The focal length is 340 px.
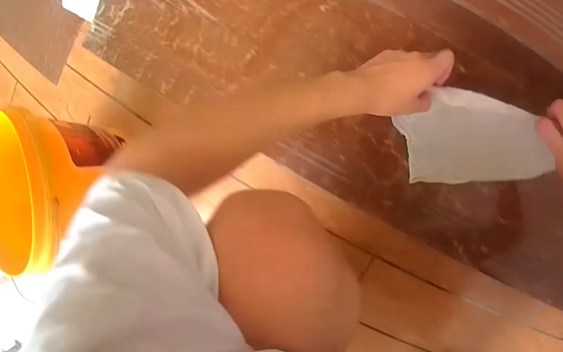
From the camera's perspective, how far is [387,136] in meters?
0.514

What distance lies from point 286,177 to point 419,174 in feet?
1.072

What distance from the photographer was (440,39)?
47.7 cm

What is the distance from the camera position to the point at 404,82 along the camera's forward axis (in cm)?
35.6

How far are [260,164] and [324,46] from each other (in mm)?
351

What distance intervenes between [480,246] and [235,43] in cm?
54.8

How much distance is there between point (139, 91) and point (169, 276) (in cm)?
73.2

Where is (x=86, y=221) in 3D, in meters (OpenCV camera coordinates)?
(-0.142, 0.036, 0.216)

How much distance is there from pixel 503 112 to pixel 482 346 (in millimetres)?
632

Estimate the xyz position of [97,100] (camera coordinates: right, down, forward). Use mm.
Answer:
(-523, -196, 840)

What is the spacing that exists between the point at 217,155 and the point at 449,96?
0.302 m

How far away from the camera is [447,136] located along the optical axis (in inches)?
18.45

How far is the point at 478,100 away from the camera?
379mm

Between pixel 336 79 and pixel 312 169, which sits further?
pixel 312 169

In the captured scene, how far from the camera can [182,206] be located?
10.02 inches

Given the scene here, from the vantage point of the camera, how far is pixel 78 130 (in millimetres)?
619

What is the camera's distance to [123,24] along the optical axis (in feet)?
2.016

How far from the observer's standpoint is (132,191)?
0.238 m

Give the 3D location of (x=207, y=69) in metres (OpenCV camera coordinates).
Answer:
(-0.134, -0.185, 0.571)
